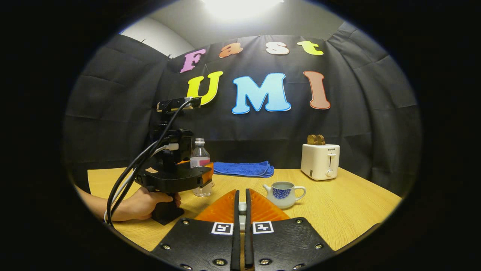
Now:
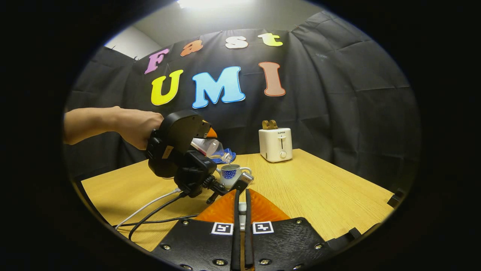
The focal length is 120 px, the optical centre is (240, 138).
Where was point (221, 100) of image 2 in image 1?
[265, 108]
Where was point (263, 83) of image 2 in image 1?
[309, 94]
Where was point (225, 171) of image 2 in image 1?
[278, 190]
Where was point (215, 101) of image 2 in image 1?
[257, 109]
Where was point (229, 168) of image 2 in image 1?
[281, 186]
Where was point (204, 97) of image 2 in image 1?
[246, 103]
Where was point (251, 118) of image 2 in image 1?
[295, 131]
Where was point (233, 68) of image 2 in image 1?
[278, 74]
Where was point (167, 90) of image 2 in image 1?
[205, 91]
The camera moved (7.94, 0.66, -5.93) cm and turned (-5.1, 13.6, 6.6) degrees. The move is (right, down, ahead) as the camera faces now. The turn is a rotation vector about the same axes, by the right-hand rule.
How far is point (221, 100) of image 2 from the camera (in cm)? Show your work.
In image 1: (265, 108)
Lens distortion: too large to triangulate
Depth by eye ≈ 73.0 cm
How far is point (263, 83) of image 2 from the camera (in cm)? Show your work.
In image 1: (309, 94)
Lens distortion: too large to triangulate
Depth by eye ≈ 72.2 cm
